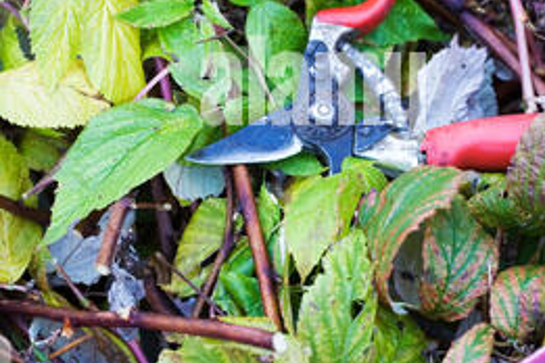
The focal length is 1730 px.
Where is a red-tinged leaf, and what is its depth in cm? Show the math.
Location: (406, 213)
Opposite edges: (374, 276), (441, 167)
Apparent size = √((441 - 374)² + (276 - 167)²) = 128 px
Real size ≈ 6.2 cm
Distance from the camera = focal length × real size / apparent size = 1730 × 6.2 / 128 = 83.8 cm
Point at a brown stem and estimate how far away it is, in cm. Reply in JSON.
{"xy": [266, 282], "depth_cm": 87.7}
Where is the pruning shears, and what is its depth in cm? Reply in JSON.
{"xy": [335, 67], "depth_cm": 93.5}
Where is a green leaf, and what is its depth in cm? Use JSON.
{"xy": [339, 316], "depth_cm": 83.3}
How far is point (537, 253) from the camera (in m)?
0.91
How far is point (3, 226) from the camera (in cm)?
92.1
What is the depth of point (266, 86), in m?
0.93
